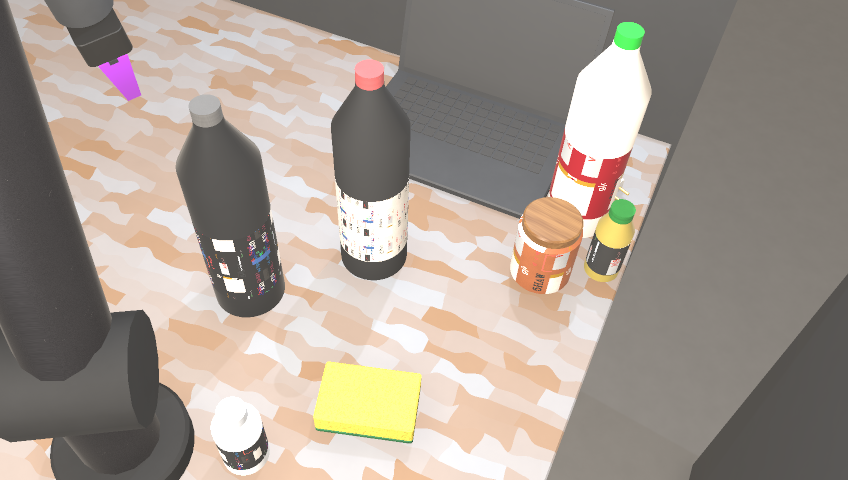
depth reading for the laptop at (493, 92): 118.8 cm
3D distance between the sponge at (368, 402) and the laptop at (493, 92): 56.7 cm
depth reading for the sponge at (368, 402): 84.2 cm
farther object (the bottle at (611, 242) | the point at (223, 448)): the bottle at (611, 242)
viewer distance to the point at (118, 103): 117.9 cm
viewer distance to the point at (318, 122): 116.9 cm
